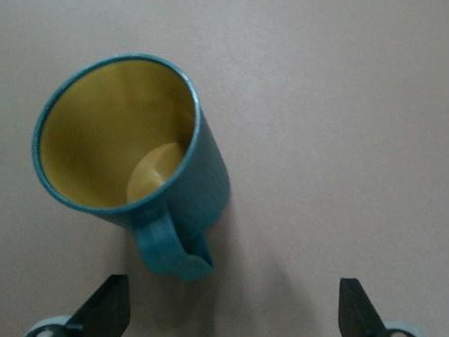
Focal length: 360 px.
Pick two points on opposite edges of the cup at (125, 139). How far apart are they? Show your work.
Real size ≈ 11.6 cm
Opposite edges: (58, 89), (222, 211)
Apparent size = √((222 − 58)² + (211 − 89)²) = 204 px
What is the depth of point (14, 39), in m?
0.322
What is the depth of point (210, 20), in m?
0.308
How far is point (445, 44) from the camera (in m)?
0.276
